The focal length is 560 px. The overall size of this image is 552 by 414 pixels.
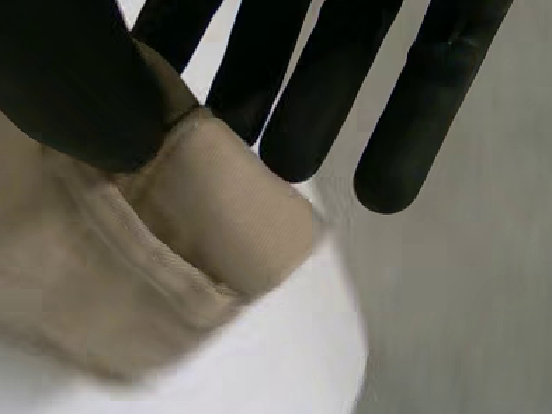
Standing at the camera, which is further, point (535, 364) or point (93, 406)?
point (535, 364)

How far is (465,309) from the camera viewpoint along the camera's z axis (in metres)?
0.684

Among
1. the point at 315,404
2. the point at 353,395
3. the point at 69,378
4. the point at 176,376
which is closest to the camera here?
the point at 69,378

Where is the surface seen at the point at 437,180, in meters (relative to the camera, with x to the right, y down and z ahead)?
(0.184, -0.031, 0.657)

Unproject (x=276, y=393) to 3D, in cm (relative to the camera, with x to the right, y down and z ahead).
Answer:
(-0.1, 14.9, 44.7)

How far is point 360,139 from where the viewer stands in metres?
0.671

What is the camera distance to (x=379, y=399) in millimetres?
750

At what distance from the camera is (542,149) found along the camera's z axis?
2.016ft

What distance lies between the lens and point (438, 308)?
2.278 ft

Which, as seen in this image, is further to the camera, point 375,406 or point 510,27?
point 375,406

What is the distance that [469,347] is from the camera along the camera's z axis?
2.277 ft

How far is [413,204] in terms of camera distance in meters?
0.672

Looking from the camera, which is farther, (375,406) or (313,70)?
(375,406)

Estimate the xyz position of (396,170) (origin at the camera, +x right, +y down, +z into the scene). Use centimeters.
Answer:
(2.6, -0.8, 12.4)

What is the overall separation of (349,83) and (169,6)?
47mm

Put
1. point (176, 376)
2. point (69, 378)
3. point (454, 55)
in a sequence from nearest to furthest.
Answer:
1. point (454, 55)
2. point (69, 378)
3. point (176, 376)

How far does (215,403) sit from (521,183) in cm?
43.3

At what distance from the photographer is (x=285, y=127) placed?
0.442ft

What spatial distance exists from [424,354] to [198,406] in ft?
1.446

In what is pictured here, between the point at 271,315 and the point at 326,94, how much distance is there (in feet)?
1.204

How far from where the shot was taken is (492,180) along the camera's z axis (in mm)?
638

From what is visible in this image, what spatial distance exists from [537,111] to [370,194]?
0.550m

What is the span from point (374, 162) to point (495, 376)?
2.137ft
